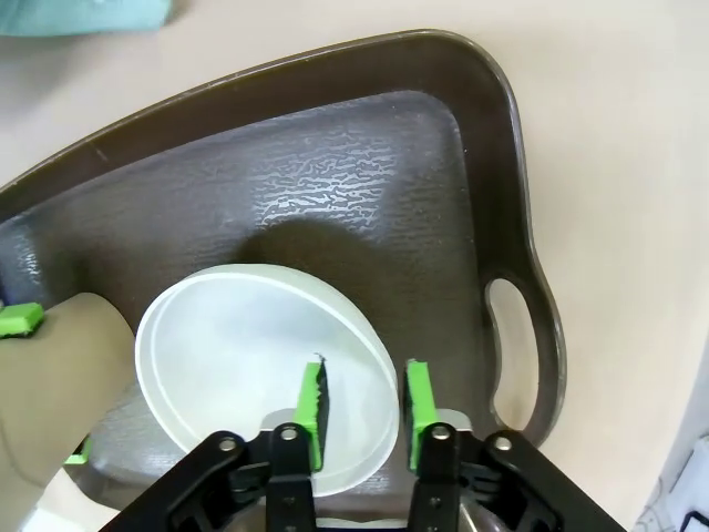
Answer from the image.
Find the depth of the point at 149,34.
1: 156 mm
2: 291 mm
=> 1
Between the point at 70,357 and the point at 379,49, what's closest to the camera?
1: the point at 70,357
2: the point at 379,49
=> 2
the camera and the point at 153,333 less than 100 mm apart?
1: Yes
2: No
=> 2
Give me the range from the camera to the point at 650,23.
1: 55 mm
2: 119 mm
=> 2
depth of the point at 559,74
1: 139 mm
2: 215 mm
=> 1
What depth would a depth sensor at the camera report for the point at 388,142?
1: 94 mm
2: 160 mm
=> 2
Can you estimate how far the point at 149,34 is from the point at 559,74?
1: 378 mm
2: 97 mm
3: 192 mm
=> 3
